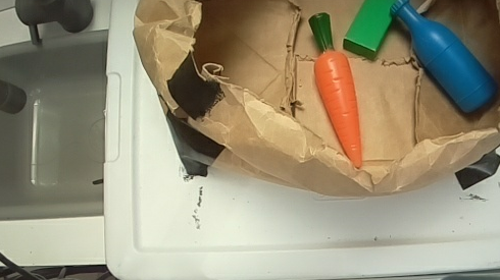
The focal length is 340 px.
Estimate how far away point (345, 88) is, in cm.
27.1
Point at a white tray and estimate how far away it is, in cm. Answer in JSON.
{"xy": [338, 235], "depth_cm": 28.5}
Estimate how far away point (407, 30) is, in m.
0.291
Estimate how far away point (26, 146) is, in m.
0.354
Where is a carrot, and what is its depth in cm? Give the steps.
Location: (340, 101)
Edge pixels: (319, 96), (354, 87)
Apparent size = √((354 − 319)² + (96 − 87)²) = 36 px
Real size ≈ 2.9 cm
Distance from the camera = focal length × real size / apparent size = 340 × 2.9 / 36 = 27.4 cm
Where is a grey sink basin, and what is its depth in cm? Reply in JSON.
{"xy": [41, 144], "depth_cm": 35.6}
